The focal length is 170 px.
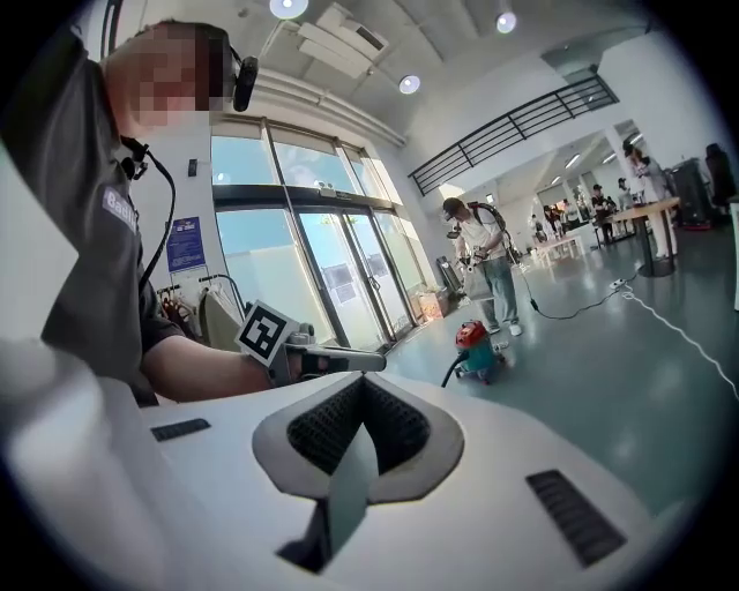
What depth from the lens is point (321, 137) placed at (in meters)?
3.052

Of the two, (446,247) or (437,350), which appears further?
(446,247)

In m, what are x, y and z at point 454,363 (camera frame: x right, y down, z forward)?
(0.708, 0.577, 1.247)

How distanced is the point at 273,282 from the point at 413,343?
2155mm

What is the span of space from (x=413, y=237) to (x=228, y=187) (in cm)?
352.8

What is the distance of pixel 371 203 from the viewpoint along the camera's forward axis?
129.11 inches

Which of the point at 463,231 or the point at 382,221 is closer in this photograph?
the point at 463,231

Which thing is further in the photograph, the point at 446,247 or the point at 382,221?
the point at 446,247

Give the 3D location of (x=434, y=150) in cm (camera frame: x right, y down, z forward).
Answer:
(190.5, -384.7, 386.3)

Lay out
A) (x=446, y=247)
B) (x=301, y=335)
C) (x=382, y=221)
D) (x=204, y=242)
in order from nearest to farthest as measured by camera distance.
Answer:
1. (x=301, y=335)
2. (x=204, y=242)
3. (x=382, y=221)
4. (x=446, y=247)

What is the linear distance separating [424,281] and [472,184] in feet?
9.017

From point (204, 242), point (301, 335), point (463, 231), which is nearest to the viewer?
point (301, 335)

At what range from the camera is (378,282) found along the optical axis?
2.946m

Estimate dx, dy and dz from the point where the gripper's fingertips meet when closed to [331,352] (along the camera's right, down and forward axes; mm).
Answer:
(-33, 21, 95)

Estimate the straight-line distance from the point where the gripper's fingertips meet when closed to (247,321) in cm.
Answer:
17.5

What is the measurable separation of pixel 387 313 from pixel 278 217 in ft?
7.027

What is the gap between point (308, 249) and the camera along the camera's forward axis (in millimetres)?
2161

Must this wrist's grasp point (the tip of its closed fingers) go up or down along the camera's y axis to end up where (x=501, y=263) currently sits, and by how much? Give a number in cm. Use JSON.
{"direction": "up", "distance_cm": 32.7}

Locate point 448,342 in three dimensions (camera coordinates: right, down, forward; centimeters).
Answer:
(111.9, 69.5, 217.2)

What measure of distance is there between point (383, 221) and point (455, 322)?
246.5cm

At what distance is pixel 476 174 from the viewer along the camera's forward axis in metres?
3.390

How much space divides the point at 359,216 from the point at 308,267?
156.2 centimetres

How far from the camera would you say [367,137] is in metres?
3.647

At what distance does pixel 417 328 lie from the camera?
3.197 m

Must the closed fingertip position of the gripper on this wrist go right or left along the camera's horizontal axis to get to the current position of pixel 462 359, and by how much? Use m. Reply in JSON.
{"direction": "right", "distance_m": 0.790}

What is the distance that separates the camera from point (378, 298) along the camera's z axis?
279.3 cm

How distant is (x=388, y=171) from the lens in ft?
12.453
